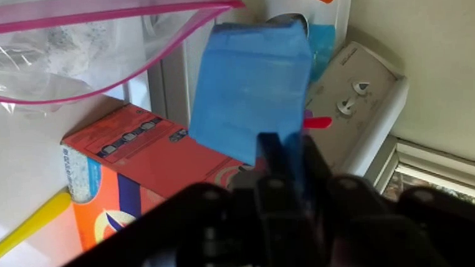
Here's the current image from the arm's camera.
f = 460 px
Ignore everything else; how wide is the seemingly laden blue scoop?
Close to 4.5 cm.
